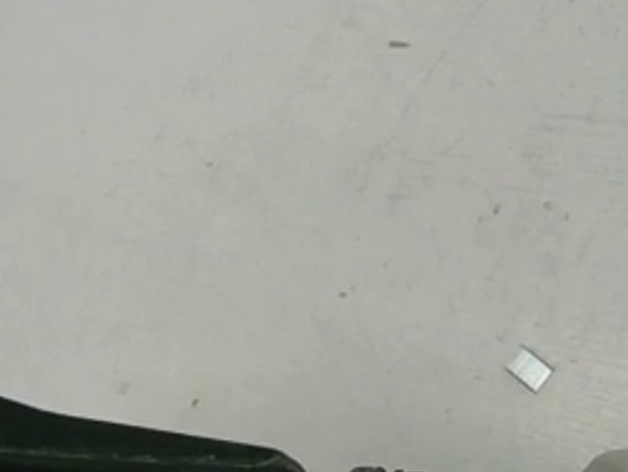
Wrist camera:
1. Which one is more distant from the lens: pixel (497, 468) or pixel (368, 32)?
Pixel (368, 32)
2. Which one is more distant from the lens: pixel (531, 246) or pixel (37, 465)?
Pixel (531, 246)
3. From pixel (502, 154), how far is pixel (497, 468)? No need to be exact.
144 millimeters
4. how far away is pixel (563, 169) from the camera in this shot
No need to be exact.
420 millimeters
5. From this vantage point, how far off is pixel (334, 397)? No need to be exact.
445 millimeters
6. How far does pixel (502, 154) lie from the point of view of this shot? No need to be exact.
441 millimeters
